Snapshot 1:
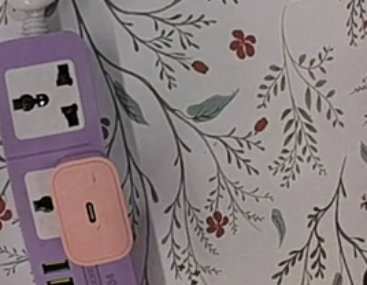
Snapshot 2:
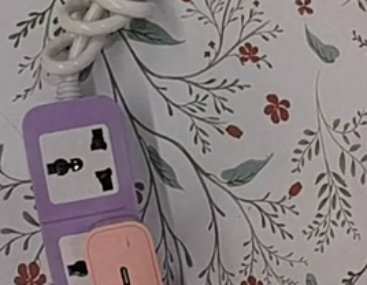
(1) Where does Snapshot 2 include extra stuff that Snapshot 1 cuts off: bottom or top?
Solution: Top.
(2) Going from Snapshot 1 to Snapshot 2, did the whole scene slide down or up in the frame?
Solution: Down.
